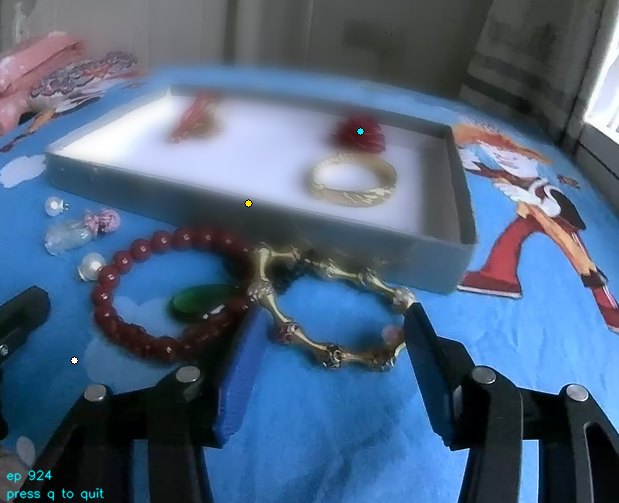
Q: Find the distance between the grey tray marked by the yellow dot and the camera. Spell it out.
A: One hundred forty-eight millimetres
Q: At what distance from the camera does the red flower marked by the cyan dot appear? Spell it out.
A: Two hundred forty-six millimetres
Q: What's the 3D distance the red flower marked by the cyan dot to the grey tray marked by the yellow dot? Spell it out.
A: One hundred forty millimetres
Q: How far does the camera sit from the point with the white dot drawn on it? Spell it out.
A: One hundred eight millimetres
